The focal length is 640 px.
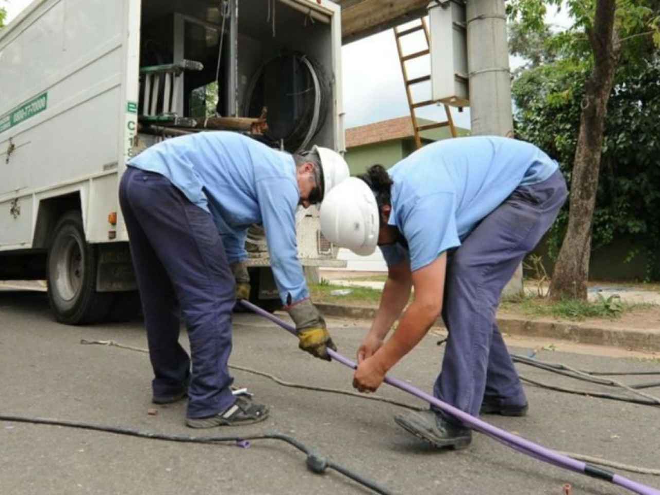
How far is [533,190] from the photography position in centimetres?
270

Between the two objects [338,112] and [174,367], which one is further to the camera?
[338,112]

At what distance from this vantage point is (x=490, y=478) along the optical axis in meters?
2.27

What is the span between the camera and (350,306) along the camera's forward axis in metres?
7.52

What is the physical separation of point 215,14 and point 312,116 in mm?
1680

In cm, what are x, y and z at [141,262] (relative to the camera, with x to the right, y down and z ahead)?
(-92, 7, 312)

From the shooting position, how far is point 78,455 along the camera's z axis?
2.43 meters

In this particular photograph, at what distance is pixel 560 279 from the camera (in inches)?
259

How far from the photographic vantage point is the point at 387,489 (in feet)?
6.86

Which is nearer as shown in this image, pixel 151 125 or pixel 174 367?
pixel 174 367

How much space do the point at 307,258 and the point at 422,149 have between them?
3.20 metres

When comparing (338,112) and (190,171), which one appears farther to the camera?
(338,112)

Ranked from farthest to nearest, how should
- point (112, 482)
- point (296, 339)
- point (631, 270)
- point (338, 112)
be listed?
point (631, 270), point (338, 112), point (296, 339), point (112, 482)

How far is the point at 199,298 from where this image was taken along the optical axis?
279cm

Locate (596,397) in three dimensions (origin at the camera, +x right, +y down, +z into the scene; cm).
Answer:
(144, 81, 346)

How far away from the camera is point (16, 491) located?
2.09 metres

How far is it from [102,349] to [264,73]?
4014 millimetres

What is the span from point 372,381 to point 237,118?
424 centimetres

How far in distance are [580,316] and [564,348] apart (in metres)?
0.85

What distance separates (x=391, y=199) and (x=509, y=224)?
0.51m

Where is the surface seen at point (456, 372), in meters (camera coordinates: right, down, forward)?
(0.49, 0.49, 2.51)

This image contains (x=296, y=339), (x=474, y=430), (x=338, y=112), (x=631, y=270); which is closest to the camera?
(x=474, y=430)

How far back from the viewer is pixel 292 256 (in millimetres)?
2667
